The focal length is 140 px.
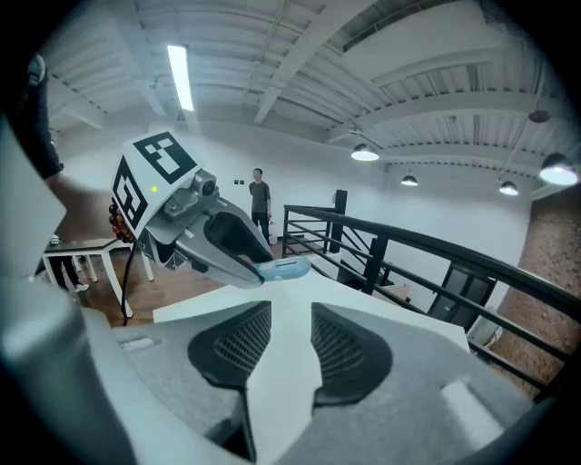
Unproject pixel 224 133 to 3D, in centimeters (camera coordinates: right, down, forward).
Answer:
(-138.5, -204.0, 229.7)

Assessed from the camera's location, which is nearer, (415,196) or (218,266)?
(218,266)

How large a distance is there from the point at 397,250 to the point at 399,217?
1.340m

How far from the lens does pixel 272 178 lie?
3035 mm

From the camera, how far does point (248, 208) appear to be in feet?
9.755

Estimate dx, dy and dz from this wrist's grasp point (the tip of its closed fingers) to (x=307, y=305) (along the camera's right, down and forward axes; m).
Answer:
(0.057, 0.188, 0.318)

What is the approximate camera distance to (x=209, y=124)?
6.843ft

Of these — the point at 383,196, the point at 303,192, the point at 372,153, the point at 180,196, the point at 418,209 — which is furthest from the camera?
the point at 383,196

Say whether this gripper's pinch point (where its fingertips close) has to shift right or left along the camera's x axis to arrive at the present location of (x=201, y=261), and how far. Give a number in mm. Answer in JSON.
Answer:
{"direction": "left", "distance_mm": 84}

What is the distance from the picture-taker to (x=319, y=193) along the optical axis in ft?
12.008

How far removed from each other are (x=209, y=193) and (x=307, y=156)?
143.61 inches

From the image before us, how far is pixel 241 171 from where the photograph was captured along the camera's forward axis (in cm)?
270.2

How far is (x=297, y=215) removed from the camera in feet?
11.481

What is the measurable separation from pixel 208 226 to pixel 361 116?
11.556ft

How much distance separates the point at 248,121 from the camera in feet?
7.758

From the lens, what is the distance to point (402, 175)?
4441 mm

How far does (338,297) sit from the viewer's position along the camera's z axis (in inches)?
18.21

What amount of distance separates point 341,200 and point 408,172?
4412 mm

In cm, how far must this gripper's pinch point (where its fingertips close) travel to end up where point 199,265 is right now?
9.3

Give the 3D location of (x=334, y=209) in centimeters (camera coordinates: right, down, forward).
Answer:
(76.7, -43.2, 241.0)

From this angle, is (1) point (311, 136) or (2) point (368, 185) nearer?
(1) point (311, 136)

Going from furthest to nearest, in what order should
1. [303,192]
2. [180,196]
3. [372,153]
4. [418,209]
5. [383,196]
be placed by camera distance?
[383,196] > [418,209] > [303,192] > [372,153] > [180,196]

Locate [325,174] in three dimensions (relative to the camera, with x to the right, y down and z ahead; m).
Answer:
(0.924, -1.622, 3.595)

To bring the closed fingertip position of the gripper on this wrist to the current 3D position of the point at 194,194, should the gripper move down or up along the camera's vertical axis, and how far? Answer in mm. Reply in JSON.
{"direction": "up", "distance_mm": 96}

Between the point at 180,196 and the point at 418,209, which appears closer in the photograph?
the point at 180,196

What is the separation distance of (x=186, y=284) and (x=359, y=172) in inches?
210.79

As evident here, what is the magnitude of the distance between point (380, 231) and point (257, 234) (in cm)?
80.4
